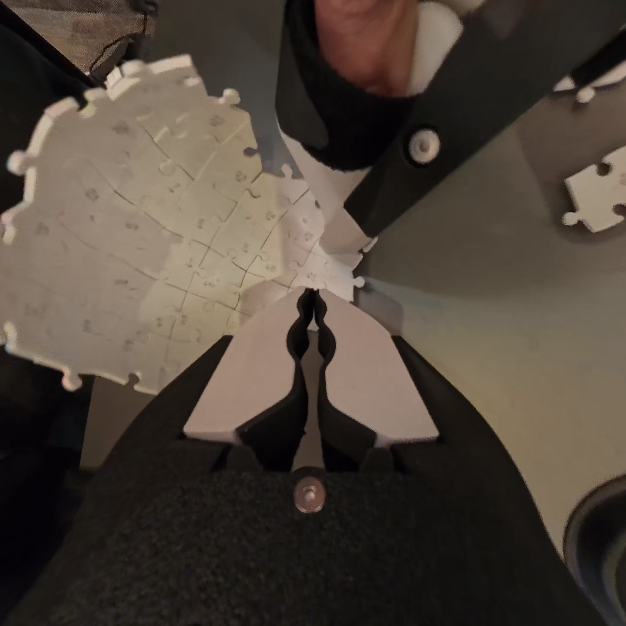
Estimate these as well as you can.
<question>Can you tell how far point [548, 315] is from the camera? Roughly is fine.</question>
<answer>5 inches</answer>
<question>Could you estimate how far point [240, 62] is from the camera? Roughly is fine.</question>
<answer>6 inches</answer>
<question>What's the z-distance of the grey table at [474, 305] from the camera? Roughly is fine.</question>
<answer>5 inches</answer>
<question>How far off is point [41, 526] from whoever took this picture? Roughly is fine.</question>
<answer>8 inches</answer>
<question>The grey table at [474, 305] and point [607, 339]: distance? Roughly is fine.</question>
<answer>2 inches</answer>
